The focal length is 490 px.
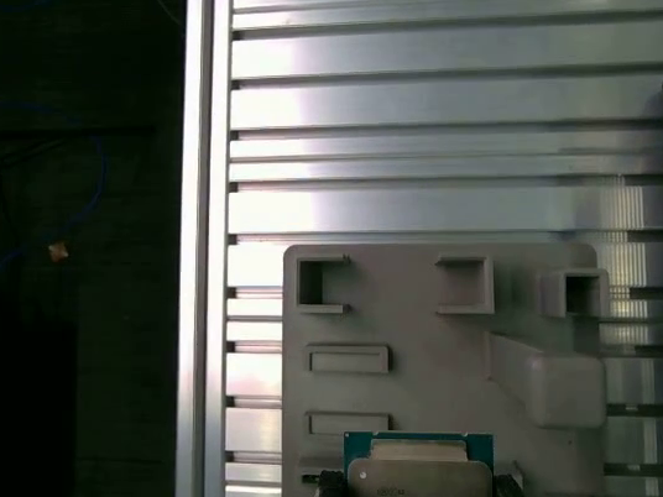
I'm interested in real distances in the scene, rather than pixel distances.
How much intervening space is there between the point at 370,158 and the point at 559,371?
0.693 ft

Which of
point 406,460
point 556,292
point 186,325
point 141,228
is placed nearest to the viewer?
point 406,460

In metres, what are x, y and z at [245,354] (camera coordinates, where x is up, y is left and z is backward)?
(-0.078, 0.063, -0.361)

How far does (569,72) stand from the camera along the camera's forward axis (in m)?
0.347

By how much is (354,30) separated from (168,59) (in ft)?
3.347

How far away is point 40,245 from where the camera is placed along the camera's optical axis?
123.3 centimetres

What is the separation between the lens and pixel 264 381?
357 millimetres

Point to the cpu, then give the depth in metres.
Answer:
(418, 490), 0.143 metres

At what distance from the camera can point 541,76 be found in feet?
1.147

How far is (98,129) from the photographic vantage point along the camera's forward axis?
1241 mm

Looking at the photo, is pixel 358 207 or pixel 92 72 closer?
pixel 358 207

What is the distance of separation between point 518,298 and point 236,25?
0.965 feet

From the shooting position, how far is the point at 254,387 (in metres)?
0.358

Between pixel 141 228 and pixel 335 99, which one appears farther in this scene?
pixel 141 228

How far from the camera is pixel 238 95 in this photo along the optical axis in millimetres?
378

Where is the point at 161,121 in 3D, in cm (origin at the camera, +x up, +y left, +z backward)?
(31.6, 42.4, -123.2)

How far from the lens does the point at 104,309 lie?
47.59 inches

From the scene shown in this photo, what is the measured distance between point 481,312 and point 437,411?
8.2cm
